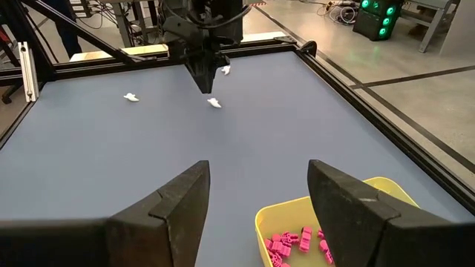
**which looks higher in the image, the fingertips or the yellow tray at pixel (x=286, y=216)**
The fingertips.

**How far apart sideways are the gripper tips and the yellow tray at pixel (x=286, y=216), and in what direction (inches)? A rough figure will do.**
2 inches to the right.

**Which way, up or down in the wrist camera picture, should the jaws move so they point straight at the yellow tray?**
Down.

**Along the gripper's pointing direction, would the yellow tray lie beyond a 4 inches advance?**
Yes.

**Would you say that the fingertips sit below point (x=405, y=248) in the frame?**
No.

